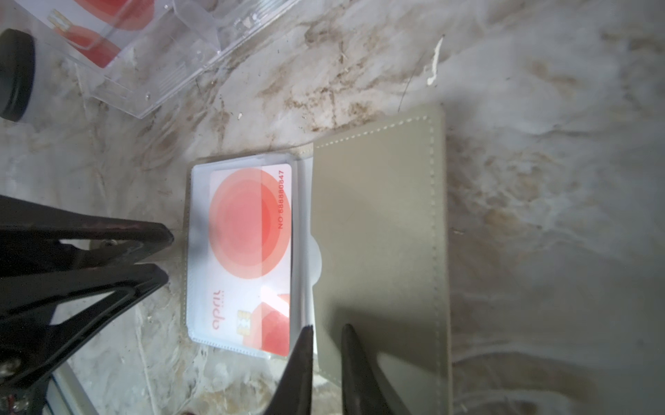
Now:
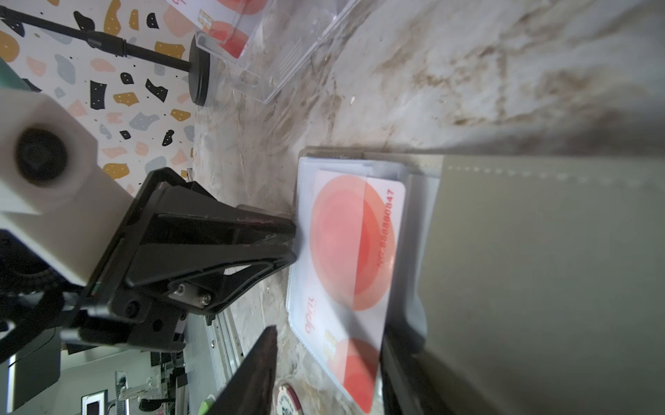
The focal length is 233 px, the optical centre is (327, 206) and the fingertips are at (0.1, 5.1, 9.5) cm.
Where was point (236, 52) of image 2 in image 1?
[102, 62]
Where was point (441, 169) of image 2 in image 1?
[313, 150]
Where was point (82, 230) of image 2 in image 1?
out of view
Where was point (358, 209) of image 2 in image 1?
[257, 191]
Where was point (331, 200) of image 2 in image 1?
[230, 193]
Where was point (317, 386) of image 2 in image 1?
[222, 387]
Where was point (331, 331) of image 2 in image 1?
[244, 308]
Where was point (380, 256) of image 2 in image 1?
[280, 220]
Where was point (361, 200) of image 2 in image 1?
[258, 184]
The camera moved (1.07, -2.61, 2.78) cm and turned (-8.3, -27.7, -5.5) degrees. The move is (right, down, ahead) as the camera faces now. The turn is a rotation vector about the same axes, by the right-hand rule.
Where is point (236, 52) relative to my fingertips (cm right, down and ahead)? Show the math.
In image 1: (102, 62)
Lens distortion: small
Without the rotation = (102, 62) rotated by (8.3, 27.7, 5.5) degrees = (261, 44)
Parallax in x = 261 - 236 = 25 px
Pixels from centre = 261 - 327 = -66 px
Depth = (focal length · move right - pixels from centre · move ahead) / parallax = (233 · 1.07 - (-66) · 2.78) / 25 = (249.31 - (-183.48)) / 25 = 432.79 / 25 = 17.3 cm
Right of the camera ≈ -6.8 cm
Down from the camera ≈ -10.7 cm
Offset = (right, down, depth) - fingertips = (-6.8, -10.7, 17.3) - (0.1, 5.1, 9.5) = (-6.9, -15.8, 7.8) cm
Between the fingers? no
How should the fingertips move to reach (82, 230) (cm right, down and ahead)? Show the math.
In image 1: out of view, so can't triangulate
Depth ≈ 11.8 cm
Right of the camera = (x - centre x) · depth / focal length = (82 - 327) · 11.8 / 233 = -12.4 cm
Down from the camera = (y - centre y) · depth / focal length = (230 - 206) · 11.8 / 233 = 1.2 cm
Offset = (right, down, depth) - fingertips = (-12.4, 1.2, 11.8) - (0.1, 5.1, 9.5) = (-12.5, -3.9, 2.3) cm
Between the fingers? no
